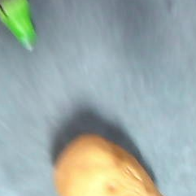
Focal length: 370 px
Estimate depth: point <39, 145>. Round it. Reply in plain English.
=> Point <39, 145> sits about 0.27 m away.
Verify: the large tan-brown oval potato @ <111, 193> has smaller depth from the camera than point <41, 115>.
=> Yep
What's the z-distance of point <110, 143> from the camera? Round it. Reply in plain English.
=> Close to 0.25 m.
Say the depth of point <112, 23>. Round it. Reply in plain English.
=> Close to 0.28 m.
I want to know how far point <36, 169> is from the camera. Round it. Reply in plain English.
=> It's 0.27 m away.
